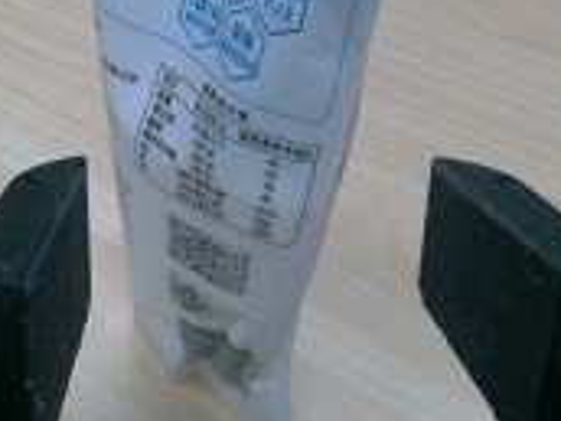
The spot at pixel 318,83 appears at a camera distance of 4.6 inches.
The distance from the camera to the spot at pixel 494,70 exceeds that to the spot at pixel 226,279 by 7.7 inches.
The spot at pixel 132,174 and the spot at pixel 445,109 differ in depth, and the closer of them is the spot at pixel 132,174.
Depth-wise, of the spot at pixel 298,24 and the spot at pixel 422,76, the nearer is the spot at pixel 298,24.
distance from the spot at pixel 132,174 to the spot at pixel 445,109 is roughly 8.0 inches
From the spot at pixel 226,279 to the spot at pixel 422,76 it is 8.4 inches.
